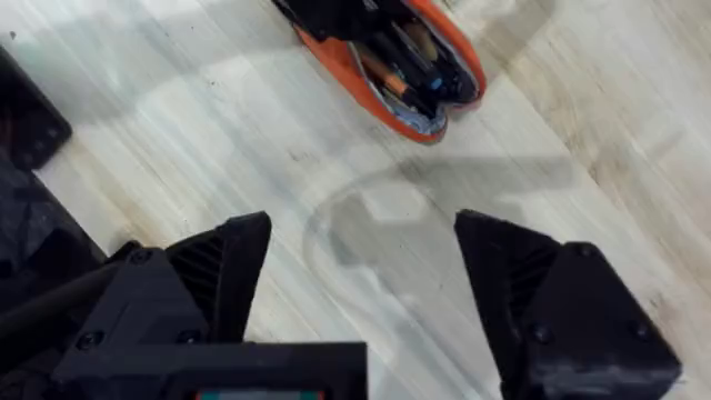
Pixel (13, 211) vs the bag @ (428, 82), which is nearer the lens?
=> the bag @ (428, 82)
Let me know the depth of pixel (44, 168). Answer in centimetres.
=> 45.2 centimetres
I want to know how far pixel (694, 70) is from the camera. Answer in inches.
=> 14.6 inches
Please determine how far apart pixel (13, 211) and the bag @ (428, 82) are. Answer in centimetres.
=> 172.2 centimetres
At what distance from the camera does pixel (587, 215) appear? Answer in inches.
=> 15.6 inches
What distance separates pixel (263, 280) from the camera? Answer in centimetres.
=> 44.1 centimetres
